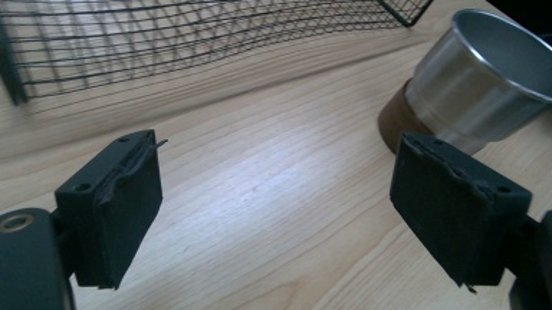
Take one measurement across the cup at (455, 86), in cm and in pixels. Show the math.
Actual size: about 6.6 cm
Edges: (421, 61), (514, 131)
Size in the image = sqrt((514 - 421)^2 + (131 - 61)^2) = 116 px
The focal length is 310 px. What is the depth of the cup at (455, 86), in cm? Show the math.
Depth = focal length * actual size / size in the image = 310 * 6.6 / 116 = 17.6 cm
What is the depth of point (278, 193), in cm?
18.4
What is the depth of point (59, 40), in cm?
20.3
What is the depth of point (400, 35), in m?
0.330
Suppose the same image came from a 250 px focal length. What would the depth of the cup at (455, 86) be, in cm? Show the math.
Depth = focal length * actual size / size in the image = 250 * 6.6 / 116 = 14.2 cm
